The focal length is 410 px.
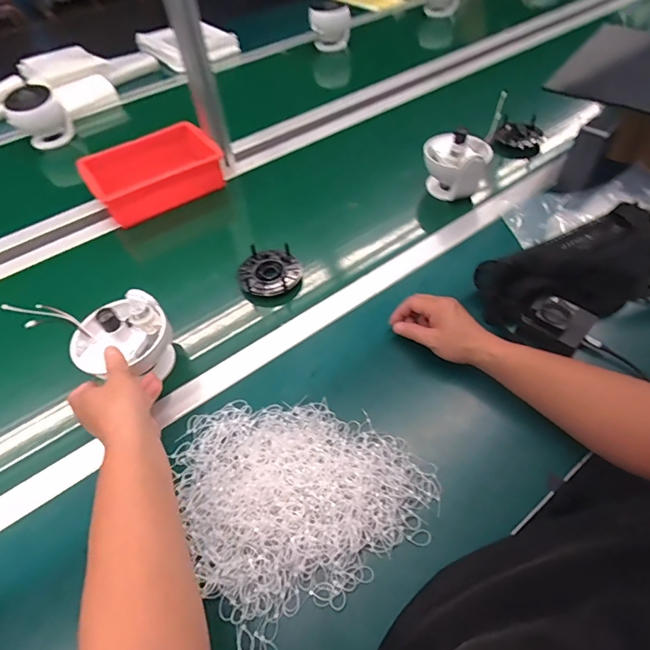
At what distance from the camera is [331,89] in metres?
1.324

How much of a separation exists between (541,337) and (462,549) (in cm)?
28.9

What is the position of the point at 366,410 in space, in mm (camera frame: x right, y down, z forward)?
(53, 110, 533)

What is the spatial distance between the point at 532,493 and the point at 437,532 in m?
0.118

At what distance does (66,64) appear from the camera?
3.645 ft

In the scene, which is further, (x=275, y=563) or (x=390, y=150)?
(x=390, y=150)

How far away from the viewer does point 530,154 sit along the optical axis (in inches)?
33.84

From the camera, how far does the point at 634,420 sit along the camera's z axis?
41.7 cm

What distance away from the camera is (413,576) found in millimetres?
421

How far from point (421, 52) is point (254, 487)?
5.206 feet

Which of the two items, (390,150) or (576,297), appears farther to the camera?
(390,150)

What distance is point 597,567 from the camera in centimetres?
26.5

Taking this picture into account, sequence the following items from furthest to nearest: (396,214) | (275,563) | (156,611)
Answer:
(396,214)
(275,563)
(156,611)

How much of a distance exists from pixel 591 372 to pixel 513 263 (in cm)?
18.7

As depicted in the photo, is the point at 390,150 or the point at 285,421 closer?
the point at 285,421

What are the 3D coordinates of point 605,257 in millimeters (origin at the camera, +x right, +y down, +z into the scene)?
(383, -92, 566)

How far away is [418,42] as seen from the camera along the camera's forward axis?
1416 mm

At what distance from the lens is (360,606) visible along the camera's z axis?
40.5 centimetres

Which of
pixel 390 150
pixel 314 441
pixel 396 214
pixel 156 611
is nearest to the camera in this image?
pixel 156 611

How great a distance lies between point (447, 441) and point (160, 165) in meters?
0.789

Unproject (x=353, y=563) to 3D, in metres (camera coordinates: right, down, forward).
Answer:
(0.029, 0.244, 0.423)

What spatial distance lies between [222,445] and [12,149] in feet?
3.177

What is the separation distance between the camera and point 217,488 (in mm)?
461
